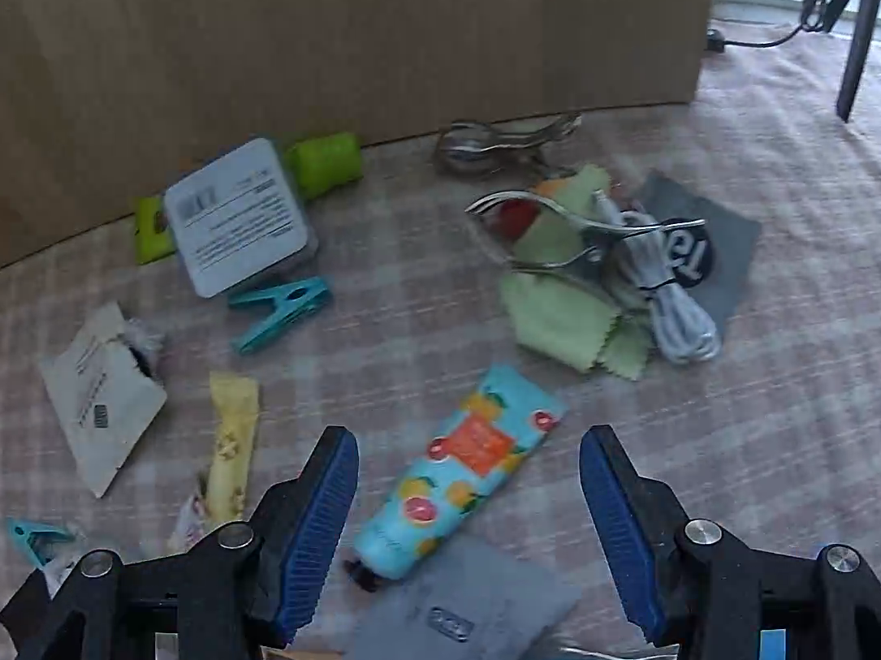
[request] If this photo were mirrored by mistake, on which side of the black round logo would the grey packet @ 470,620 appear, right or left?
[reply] right
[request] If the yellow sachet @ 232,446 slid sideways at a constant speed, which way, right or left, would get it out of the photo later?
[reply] right
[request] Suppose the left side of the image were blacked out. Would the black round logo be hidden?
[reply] no
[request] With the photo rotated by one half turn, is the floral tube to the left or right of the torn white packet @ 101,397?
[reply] left
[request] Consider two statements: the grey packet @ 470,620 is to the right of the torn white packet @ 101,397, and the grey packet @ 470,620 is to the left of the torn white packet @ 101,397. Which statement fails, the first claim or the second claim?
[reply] the second claim
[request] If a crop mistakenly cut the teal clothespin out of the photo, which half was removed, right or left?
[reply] left
